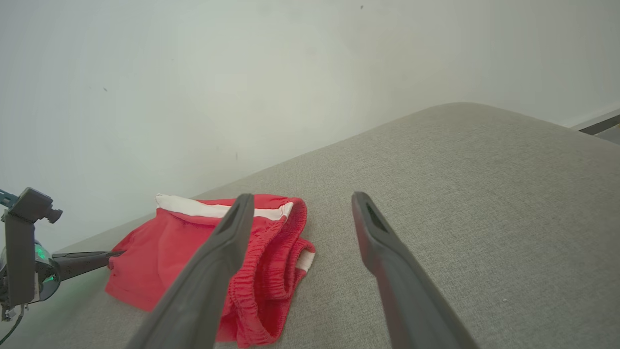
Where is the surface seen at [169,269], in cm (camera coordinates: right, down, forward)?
(-15.5, 10.5, 26.2)

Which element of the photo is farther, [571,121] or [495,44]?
[571,121]

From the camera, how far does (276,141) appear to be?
2.020 ft

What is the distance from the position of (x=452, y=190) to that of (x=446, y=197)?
0.012m

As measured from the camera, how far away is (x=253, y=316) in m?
0.159

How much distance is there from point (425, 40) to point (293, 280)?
0.586 m

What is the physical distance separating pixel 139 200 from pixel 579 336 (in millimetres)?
801

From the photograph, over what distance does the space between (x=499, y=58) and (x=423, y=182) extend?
523 mm

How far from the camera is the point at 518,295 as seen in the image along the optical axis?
0.494ft

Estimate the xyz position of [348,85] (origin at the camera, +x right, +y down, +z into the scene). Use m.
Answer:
(0.089, -0.204, 0.579)

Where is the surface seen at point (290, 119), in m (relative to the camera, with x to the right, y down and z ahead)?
(-0.046, -0.131, 0.598)

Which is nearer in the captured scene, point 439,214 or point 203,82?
point 439,214

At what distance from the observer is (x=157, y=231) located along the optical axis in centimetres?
33.7

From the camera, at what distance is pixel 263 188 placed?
0.387 metres

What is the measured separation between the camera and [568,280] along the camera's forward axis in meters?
0.147

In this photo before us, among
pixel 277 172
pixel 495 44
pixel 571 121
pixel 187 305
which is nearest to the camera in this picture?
pixel 187 305

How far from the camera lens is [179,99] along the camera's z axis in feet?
1.832

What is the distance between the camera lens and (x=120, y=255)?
0.315m

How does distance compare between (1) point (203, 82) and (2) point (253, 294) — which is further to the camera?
(1) point (203, 82)

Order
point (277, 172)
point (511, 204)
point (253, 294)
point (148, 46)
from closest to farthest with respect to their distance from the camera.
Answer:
point (253, 294) → point (511, 204) → point (277, 172) → point (148, 46)

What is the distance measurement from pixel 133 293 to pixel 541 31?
0.908 meters

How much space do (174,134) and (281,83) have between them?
27.9 centimetres

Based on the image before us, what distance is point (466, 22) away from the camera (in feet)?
1.782
